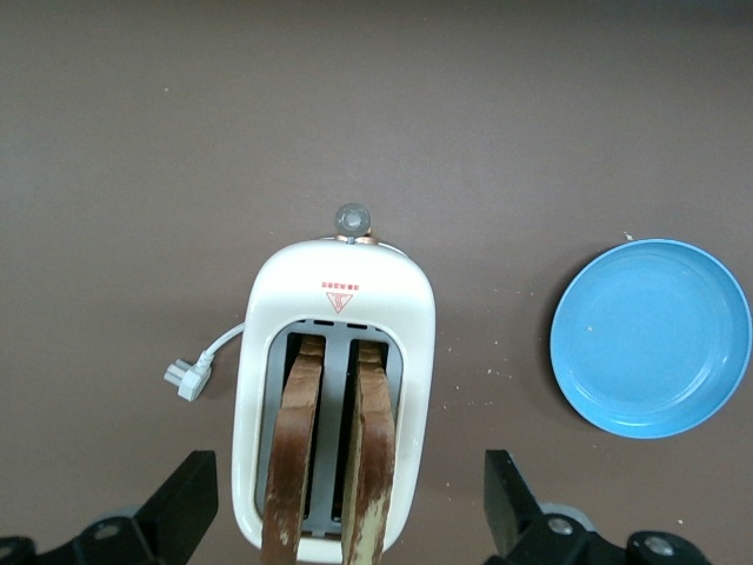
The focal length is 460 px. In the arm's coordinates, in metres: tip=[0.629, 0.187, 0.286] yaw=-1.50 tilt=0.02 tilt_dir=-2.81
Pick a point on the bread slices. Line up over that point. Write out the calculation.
Bread slices: pixel (372, 457)
Spot straight below the gripper: (364, 357)
Error right in the image ≈ 0.006 m
Error up in the image ≈ -0.024 m
Image right, in the arm's axes = (cos(yaw), sin(yaw)) = (cos(-1.50), sin(-1.50)) = (0.071, -0.997)
Image up, in the arm's axes = (-sin(yaw), cos(yaw)) = (0.997, 0.071)
Move = error right × image right + error up × image up = 0.006 × (0.071, -0.997) + (-0.024) × (0.997, 0.071) = (-0.024, -0.008) m
Target = tip + move = (0.629, 0.187) + (-0.024, -0.008) = (0.605, 0.179) m
Length of the move = √((-0.024)² + (-0.008)²) = 0.025 m
Already lined up (within 0.02 m)? 0.025 ≥ 0.02, so no
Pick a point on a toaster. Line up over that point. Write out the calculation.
Toaster: pixel (335, 389)
Spot straight below the gripper: (364, 357)
Error right in the image ≈ -0.018 m
Error up in the image ≈ -0.019 m
Image right, in the arm's axes = (cos(yaw), sin(yaw)) = (cos(-1.50), sin(-1.50)) = (0.071, -0.997)
Image up, in the arm's axes = (-sin(yaw), cos(yaw)) = (0.997, 0.071)
Move = error right × image right + error up × image up = -0.018 × (0.071, -0.997) + (-0.019) × (0.997, 0.071) = (-0.020, 0.017) m
Target = tip + move = (0.629, 0.187) + (-0.020, 0.017) = (0.609, 0.204) m
Length of the move = √((-0.020)² + 0.017²) = 0.026 m
Already lined up (within 0.02 m)? 0.026 ≥ 0.02, so no
